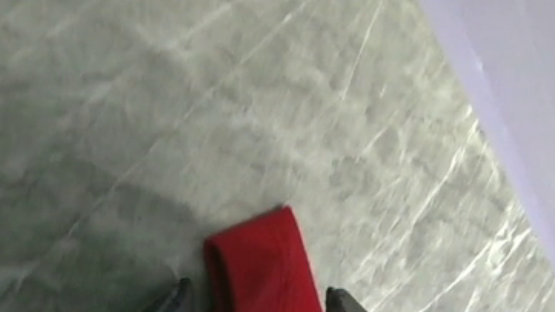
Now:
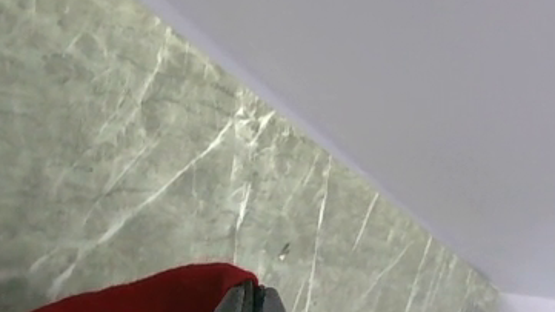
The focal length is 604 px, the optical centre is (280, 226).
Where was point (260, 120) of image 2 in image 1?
[515, 240]
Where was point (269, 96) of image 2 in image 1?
[534, 211]
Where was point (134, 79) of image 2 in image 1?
[419, 192]
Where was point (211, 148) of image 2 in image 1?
[459, 279]
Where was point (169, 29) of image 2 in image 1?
[476, 124]
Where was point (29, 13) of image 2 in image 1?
[339, 95]
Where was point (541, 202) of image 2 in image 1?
out of view
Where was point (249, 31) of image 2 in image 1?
out of view
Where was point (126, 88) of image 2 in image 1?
[407, 205]
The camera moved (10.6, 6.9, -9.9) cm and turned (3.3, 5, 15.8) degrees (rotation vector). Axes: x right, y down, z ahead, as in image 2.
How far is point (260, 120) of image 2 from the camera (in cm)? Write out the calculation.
In image 1: (515, 240)
Lens distortion: small
With the camera's turn undone = (515, 240) rotated by (-3.3, -5, -15.8) degrees = (457, 218)
Parallax in x = 457 - 260 = 197 px
Pixels from centre = 457 - 280 = 177 px
Depth = (focal length * move right - pixels from centre * move ahead) / parallax = (604 * 10.6 - 177 * (-9.9)) / 197 = (6402.4 - (-1752.3)) / 197 = 8154.7 / 197 = 41.4 cm
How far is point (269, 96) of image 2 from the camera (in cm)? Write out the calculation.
In image 1: (534, 211)
Lens distortion: small
With the camera's turn undone = (534, 211) rotated by (-3.3, -5, -15.8) degrees = (466, 186)
Parallax in x = 466 - 269 = 197 px
Pixels from centre = 466 - 280 = 186 px
Depth = (focal length * move right - pixels from centre * move ahead) / parallax = (604 * 10.6 - 186 * (-9.9)) / 197 = (6402.4 - (-1841.4)) / 197 = 8243.8 / 197 = 41.8 cm
